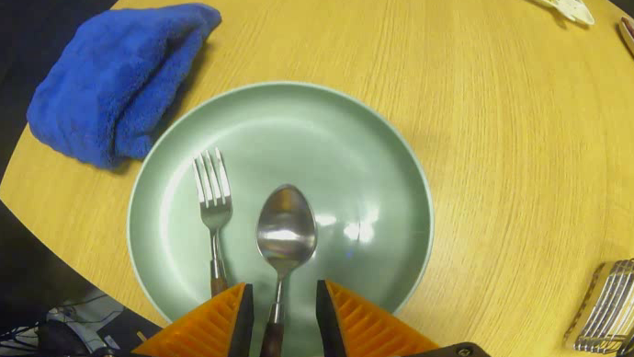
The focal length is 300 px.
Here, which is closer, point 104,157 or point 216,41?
point 104,157

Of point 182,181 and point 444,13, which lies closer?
point 182,181

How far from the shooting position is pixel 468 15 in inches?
10.15

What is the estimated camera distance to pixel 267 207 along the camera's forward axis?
0.194m

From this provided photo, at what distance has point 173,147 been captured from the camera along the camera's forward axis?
19.9cm

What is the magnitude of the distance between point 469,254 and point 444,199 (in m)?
0.050

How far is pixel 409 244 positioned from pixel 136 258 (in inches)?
7.01

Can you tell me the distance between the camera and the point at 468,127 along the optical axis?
0.220 meters

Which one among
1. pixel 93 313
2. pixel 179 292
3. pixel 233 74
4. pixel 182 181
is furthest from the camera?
pixel 93 313

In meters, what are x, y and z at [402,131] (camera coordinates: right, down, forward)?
(0.066, -0.041, 0.222)

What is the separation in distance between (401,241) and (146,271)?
0.169m

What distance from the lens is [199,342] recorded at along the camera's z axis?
0.087 meters

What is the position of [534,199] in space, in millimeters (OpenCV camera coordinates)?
(178, 21, 198)

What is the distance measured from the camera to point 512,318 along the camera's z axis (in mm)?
171

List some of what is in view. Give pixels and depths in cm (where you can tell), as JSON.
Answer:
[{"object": "wire cutlery holder", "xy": [631, 305]}, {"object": "blue towel", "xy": [117, 79], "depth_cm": 17.5}, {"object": "pale green plate", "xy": [368, 148], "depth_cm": 19.9}, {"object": "metal spoon", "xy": [286, 231], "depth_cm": 18.3}, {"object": "metal fork", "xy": [214, 194], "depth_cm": 20.4}]

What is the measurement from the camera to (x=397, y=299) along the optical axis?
15.6 centimetres

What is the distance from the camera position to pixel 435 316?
179 mm

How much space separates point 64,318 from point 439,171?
1.318 meters
